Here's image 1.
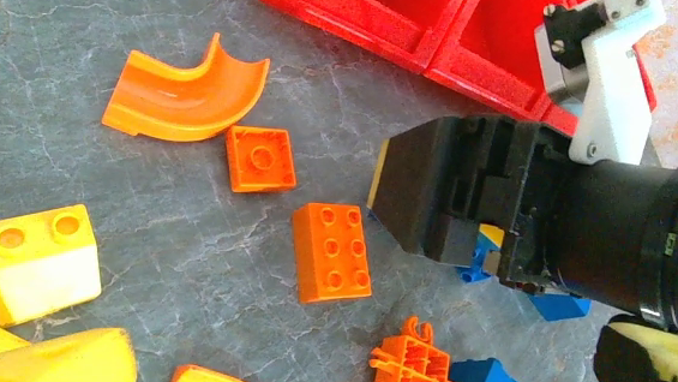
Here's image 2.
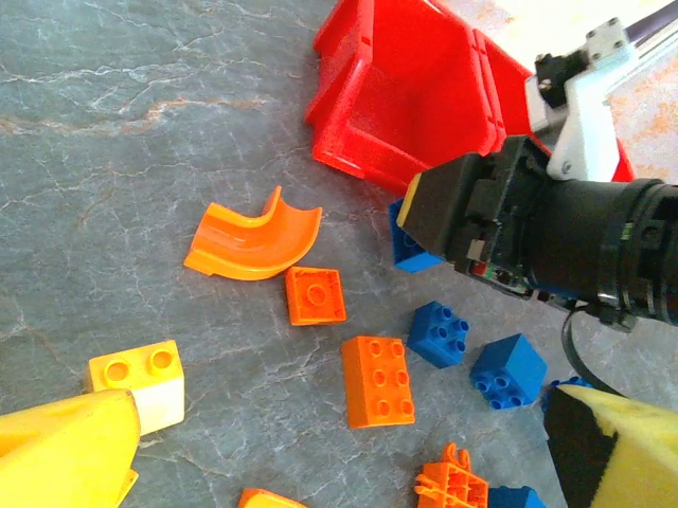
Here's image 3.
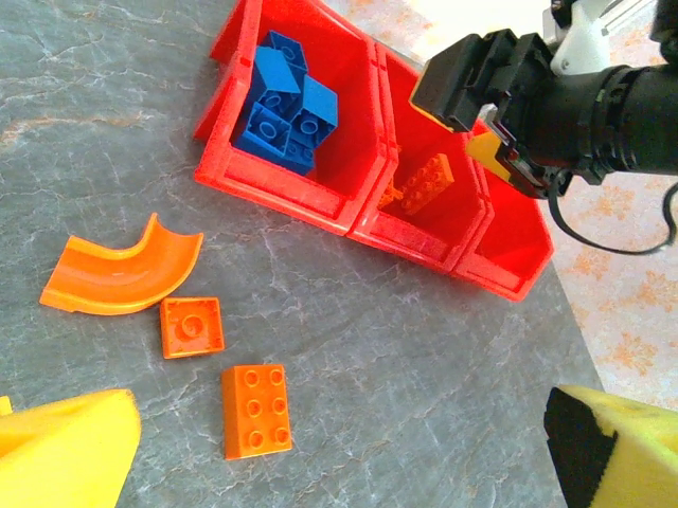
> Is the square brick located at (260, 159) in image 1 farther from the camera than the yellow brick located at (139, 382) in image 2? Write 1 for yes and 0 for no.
1
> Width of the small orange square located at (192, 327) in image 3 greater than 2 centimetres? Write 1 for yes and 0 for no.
1
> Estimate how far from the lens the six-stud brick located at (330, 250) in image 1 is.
23.4 centimetres
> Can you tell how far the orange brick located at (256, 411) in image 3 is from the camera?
22.7 centimetres
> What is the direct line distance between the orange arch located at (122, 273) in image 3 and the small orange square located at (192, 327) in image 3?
4.8 centimetres
